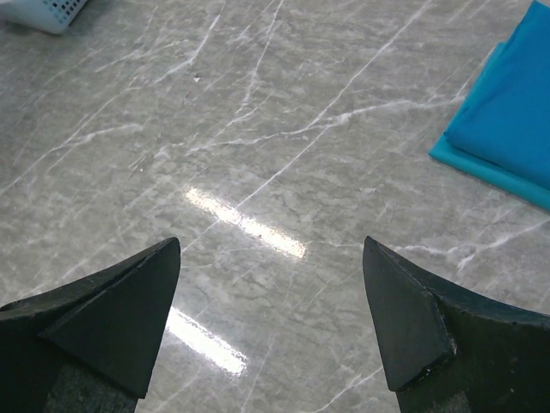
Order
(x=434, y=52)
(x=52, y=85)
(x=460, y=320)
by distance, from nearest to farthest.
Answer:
1. (x=460, y=320)
2. (x=434, y=52)
3. (x=52, y=85)

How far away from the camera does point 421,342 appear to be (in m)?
0.087

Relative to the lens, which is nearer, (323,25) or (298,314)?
(298,314)

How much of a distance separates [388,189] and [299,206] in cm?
10.3

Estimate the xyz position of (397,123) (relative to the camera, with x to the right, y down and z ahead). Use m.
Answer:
(0.140, -0.098, 0.408)

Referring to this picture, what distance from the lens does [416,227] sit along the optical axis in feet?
1.184

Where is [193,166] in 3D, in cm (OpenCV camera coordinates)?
(-11.7, -5.1, 44.9)

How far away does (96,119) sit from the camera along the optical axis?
0.520m

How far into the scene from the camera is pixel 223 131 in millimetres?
459

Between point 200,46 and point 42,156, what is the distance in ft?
0.982

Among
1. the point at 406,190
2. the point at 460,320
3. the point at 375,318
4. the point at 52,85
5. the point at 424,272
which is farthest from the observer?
the point at 52,85

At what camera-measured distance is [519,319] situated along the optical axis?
0.063m

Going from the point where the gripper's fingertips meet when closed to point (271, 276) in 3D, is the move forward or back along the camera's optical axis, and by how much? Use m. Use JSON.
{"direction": "forward", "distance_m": 0.227}

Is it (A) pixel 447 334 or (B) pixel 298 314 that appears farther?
(B) pixel 298 314

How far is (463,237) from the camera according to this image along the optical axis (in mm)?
347

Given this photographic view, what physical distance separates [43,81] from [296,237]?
535 mm

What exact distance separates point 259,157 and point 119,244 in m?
0.213

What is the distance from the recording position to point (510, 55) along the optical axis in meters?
0.358

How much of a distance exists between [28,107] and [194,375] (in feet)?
1.722

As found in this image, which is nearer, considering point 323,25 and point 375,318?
point 375,318

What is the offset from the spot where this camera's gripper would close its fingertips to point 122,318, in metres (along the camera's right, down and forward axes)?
(-0.041, 0.015, -0.052)

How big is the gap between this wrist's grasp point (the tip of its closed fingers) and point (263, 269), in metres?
0.238

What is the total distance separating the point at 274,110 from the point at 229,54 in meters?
0.132

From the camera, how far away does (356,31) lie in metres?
0.470

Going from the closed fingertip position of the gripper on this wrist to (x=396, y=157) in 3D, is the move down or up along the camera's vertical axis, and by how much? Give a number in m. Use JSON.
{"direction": "up", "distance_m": 0.074}

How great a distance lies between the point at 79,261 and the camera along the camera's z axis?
43.8 centimetres

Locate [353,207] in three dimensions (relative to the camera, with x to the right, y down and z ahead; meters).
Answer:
(0.082, 0.003, 0.383)
